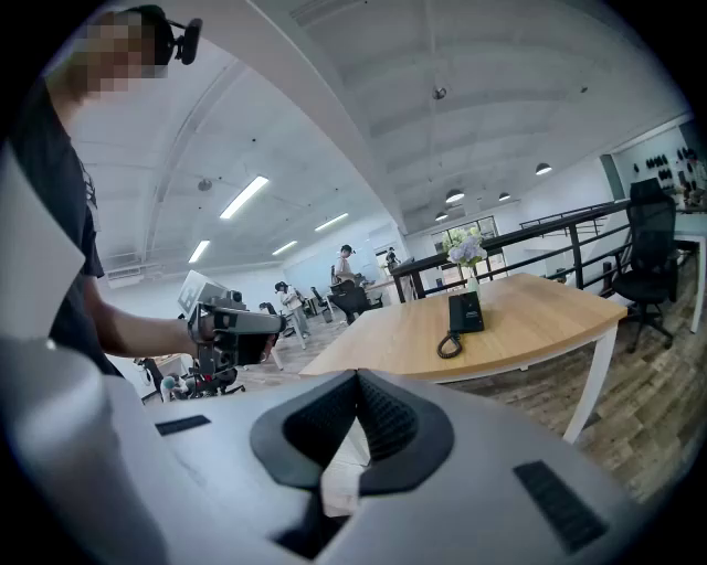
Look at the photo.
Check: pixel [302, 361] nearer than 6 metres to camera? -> Yes.
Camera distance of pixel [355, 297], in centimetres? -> 210 centimetres.
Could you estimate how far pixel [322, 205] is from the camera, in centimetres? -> About 468 centimetres from the camera.
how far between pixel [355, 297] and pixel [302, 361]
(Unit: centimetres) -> Roughly 156 centimetres in a straight line.
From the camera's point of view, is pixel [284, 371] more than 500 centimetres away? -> No.
